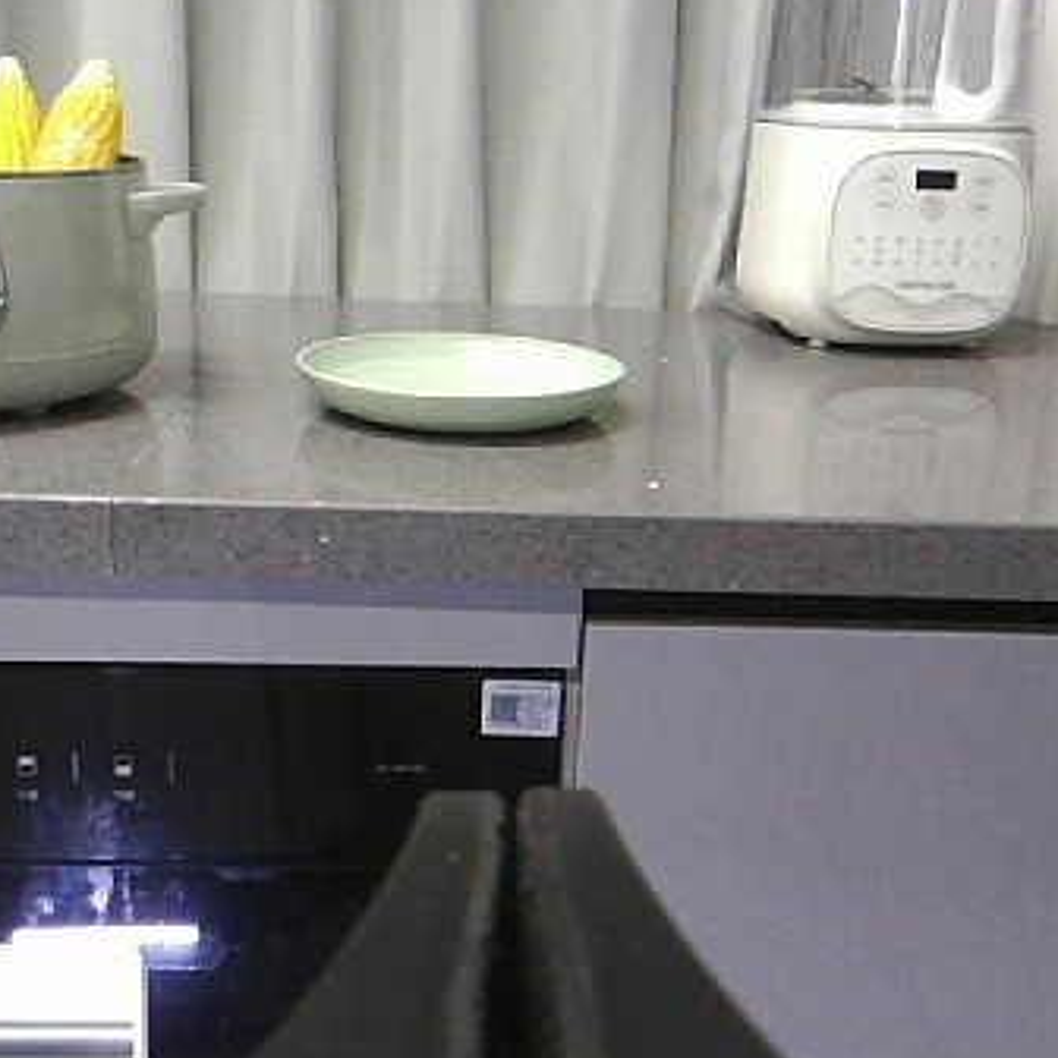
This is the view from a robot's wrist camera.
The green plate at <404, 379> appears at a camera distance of 39 inches.
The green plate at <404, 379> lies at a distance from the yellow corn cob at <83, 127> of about 9 inches.
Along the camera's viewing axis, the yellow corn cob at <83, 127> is 36 inches out.
